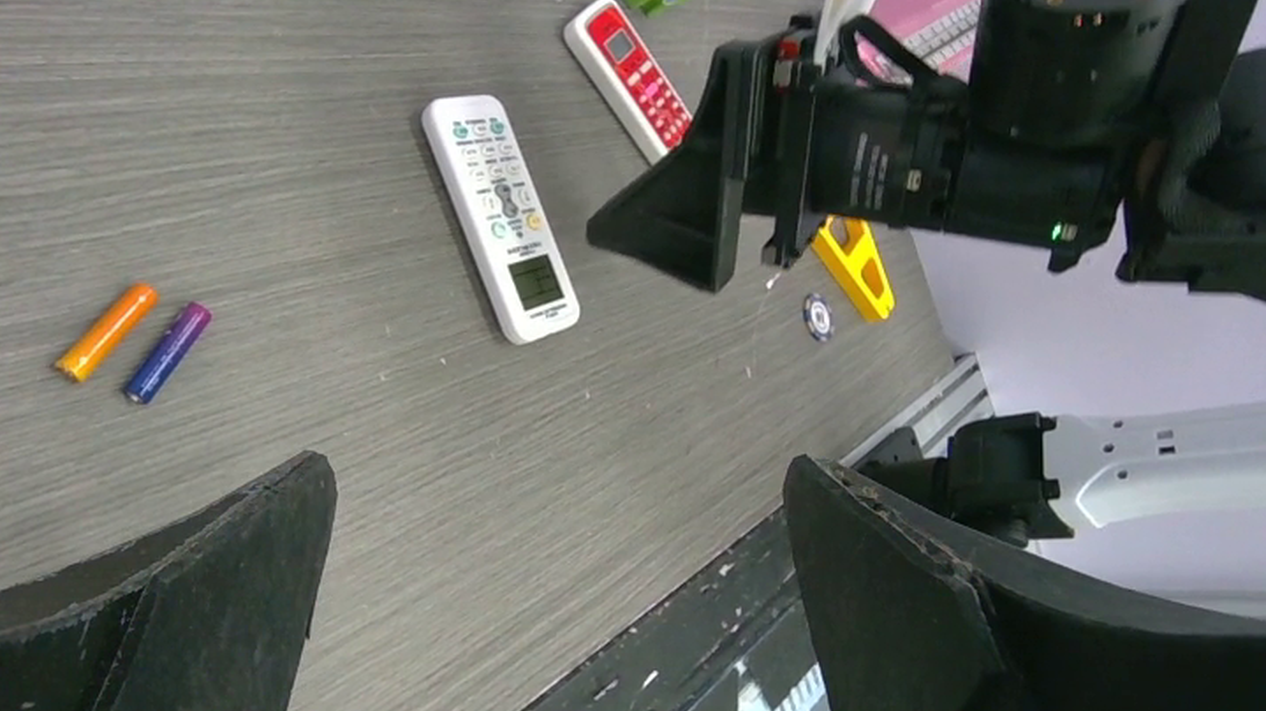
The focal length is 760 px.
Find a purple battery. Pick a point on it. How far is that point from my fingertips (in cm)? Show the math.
Where the fingertips would meet: pixel (570, 467), depth ≈ 14.9 cm
Purple battery: pixel (194, 317), depth ≈ 29.5 cm
Ahead = object depth - fingertip depth = 29.5 - 14.9 = 14.6 cm
Right of the fingertips ≈ -15.0 cm
Down from the fingertips ≈ -4.0 cm
Straight-line distance = √(ahead² + right² + down²) = √(14.6² + (-15.0)² + (-4.0)²) = 21.3 cm
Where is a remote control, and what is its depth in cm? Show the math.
Location: (469, 132)
Opposite edges: (456, 97), (547, 334)
Size in the image = √((547 - 456)² + (334 - 97)²) = 254 px
Actual size ≈ 13.1 cm
Depth = focal length × actual size / size in the image = 760 × 13.1 / 254 = 39.2 cm
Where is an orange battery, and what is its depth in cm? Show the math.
Location: (122, 317)
Opposite edges: (67, 374), (152, 287)
Size in the image = √((152 - 67)² + (374 - 287)²) = 122 px
Actual size ≈ 4.3 cm
Depth = focal length × actual size / size in the image = 760 × 4.3 / 122 = 26.8 cm
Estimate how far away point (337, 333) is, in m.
0.34
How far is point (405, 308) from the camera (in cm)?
37.0
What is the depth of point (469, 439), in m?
0.38
